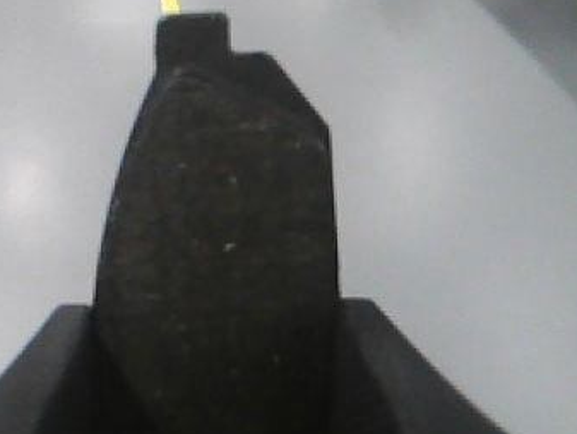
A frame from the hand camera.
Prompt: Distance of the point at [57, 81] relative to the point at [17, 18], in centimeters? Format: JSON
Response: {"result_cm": 47.5}

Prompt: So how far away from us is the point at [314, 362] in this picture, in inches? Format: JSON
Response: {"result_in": 4.9}

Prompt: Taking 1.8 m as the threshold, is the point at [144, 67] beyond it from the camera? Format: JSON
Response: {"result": true}

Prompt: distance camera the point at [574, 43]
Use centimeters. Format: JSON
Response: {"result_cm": 248.4}

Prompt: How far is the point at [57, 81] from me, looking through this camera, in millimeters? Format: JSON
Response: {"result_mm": 2247}

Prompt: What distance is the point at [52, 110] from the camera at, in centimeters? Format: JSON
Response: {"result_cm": 211.7}

